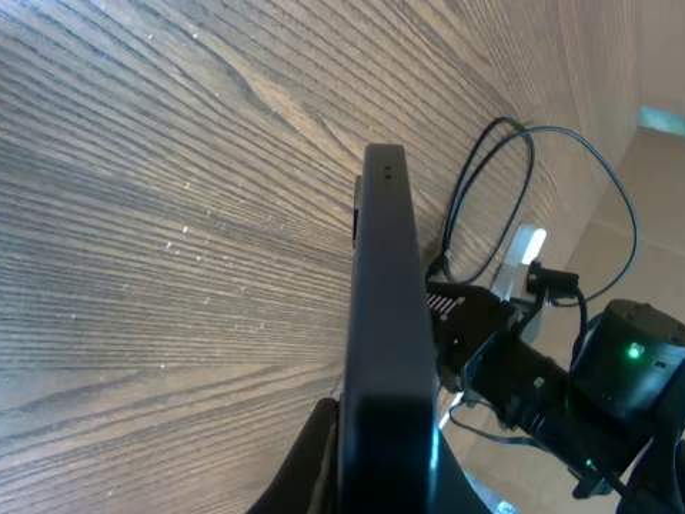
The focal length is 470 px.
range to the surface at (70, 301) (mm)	202
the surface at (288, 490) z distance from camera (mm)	61
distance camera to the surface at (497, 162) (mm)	471
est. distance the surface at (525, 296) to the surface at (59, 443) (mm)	341
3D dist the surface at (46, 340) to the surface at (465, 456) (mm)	946
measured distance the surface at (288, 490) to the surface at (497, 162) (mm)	460
